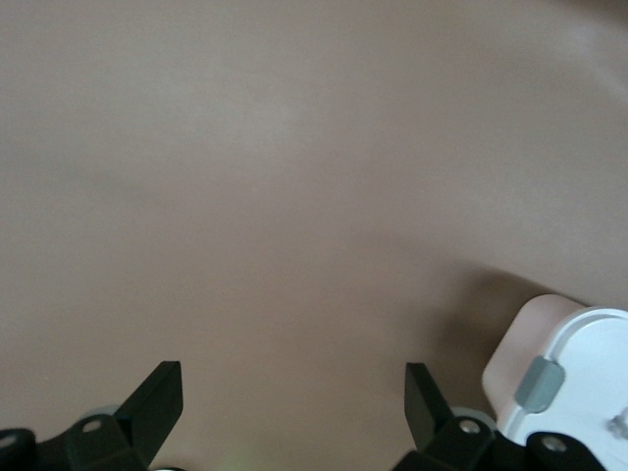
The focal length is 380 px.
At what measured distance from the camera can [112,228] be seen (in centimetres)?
60.8

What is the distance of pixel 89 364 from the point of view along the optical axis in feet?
2.13

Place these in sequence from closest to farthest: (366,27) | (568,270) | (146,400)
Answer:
1. (146,400)
2. (366,27)
3. (568,270)

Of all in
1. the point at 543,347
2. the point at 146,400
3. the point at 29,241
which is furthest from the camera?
the point at 29,241

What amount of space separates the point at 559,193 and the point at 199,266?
55.9 cm

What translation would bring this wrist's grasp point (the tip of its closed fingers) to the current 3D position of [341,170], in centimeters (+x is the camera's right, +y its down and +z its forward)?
(4.7, -16.6, 40.6)

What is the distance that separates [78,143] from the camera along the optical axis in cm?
58.9

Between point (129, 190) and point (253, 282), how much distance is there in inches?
9.57

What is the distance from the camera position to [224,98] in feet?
1.85

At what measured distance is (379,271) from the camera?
591mm

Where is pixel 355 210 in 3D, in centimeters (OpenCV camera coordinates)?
(5.8, -4.4, 57.8)

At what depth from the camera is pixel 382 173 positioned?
0.57 meters

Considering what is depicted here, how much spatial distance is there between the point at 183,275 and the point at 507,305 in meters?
0.51

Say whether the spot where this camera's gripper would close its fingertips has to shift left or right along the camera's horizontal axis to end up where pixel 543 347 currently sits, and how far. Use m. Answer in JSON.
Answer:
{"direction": "right", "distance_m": 0.280}

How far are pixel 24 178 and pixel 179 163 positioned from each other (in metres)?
0.26

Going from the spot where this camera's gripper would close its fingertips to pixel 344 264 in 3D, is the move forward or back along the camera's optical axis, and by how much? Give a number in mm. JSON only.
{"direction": "forward", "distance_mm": 429}

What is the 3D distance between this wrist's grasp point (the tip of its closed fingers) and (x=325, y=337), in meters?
0.46

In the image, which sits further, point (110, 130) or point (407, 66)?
point (110, 130)

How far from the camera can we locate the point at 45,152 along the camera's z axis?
595mm

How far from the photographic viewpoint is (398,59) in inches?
21.23

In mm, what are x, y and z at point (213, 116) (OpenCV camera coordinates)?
(-156, -185, 569)

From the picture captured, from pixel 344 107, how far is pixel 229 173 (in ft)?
0.65

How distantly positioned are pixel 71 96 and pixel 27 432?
2.050ft

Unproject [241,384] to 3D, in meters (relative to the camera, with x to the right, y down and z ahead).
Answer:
(-0.127, 0.243, 0.638)

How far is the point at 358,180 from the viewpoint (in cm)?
57.0

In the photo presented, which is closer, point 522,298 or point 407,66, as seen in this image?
point 407,66

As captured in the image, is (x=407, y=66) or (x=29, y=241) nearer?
(x=407, y=66)
